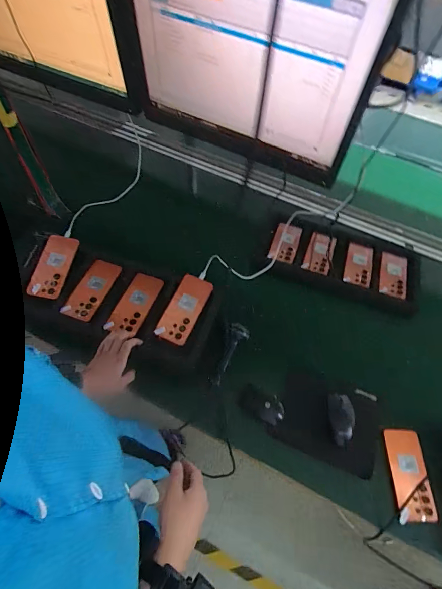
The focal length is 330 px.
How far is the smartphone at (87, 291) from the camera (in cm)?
81.9
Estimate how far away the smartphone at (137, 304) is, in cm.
79.3
